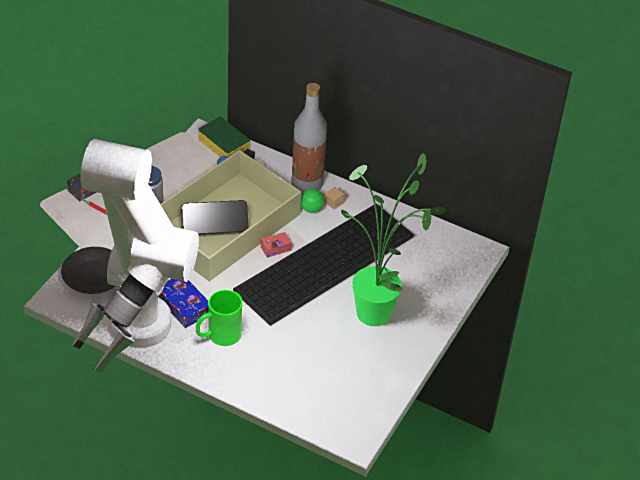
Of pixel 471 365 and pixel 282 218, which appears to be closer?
pixel 282 218

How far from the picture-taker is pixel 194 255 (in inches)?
114.65

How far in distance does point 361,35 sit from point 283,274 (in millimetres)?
605

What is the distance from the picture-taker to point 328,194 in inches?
139.89

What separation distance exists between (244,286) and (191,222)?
0.209m

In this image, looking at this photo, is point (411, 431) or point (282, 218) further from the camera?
point (411, 431)

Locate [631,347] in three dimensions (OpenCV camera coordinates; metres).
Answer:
(0.930, 0.321, 4.509)

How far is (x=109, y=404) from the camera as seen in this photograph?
426.4cm

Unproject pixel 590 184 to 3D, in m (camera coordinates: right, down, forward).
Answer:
(0.894, -0.183, 4.989)

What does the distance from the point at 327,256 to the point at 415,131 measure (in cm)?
42.9

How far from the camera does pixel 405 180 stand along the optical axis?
3780 millimetres

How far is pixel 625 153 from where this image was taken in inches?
200.89

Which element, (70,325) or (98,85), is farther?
(98,85)

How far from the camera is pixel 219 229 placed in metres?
3.455

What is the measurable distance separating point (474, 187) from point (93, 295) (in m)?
0.972

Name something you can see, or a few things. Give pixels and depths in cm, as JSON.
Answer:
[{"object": "phone", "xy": [215, 217], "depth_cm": 345.4}, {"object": "ball", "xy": [312, 200], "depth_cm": 351.3}]

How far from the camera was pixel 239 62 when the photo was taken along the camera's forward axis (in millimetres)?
3804

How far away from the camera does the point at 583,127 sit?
5.183 metres
